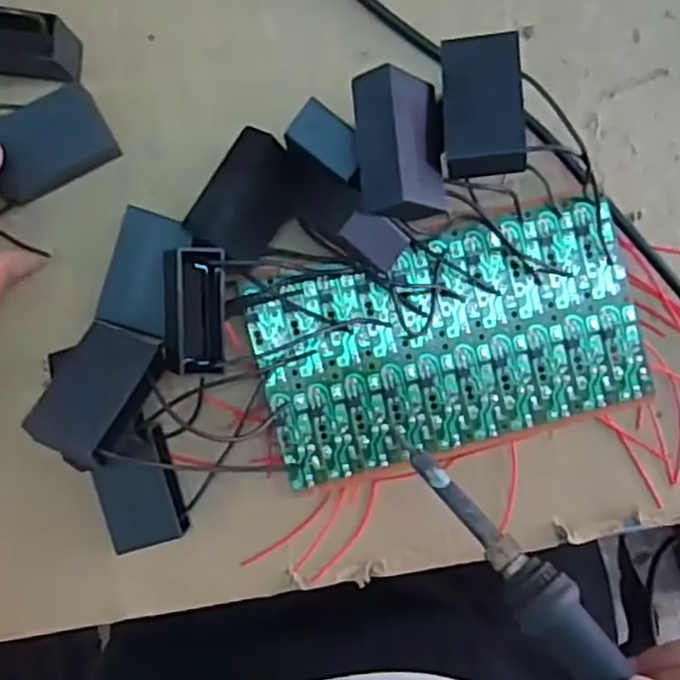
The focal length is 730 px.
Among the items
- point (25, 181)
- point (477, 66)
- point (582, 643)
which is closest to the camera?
point (582, 643)

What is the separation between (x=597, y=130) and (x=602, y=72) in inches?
0.97

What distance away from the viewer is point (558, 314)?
0.304m

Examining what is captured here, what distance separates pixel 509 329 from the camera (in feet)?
1.002

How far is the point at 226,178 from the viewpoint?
0.289 meters

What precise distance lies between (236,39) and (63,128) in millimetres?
80

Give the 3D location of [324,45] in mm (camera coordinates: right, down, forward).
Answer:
(-6, -122, 308)

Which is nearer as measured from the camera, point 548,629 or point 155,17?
point 548,629

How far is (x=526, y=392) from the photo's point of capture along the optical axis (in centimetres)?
30.4

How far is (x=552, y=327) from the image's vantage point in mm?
305

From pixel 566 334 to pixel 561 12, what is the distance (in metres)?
0.137

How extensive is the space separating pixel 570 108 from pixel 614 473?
6.35 inches

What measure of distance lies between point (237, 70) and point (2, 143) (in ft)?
0.319

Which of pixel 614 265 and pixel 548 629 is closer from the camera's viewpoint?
pixel 548 629

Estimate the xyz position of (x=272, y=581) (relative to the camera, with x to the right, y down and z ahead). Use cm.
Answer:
(-3.0, 10.7, 31.9)

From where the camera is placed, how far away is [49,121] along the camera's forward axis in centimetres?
30.0

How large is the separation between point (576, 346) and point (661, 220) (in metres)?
0.070

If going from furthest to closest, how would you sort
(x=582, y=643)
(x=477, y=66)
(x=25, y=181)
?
(x=25, y=181), (x=477, y=66), (x=582, y=643)

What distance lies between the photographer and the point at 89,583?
32.5 centimetres

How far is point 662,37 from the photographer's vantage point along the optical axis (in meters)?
0.312

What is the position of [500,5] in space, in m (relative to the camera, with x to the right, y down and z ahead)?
(0.068, -0.141, 0.311)

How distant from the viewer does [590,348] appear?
0.996ft
